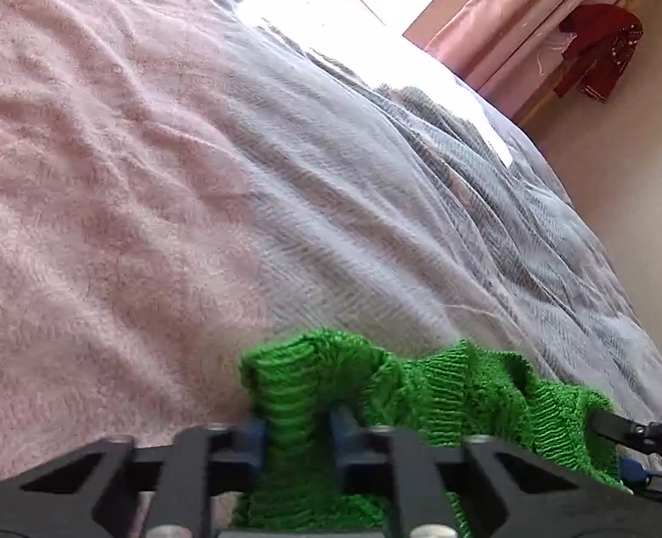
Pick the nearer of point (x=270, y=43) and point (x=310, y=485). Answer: point (x=310, y=485)
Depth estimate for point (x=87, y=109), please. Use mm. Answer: 202 mm
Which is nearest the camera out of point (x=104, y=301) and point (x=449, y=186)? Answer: point (x=104, y=301)
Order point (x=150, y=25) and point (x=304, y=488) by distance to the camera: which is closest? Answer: point (x=304, y=488)
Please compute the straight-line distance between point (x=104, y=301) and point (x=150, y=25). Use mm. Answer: 263 mm
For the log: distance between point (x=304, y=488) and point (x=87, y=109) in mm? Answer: 208 mm
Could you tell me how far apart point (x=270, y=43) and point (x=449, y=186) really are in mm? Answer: 236 mm
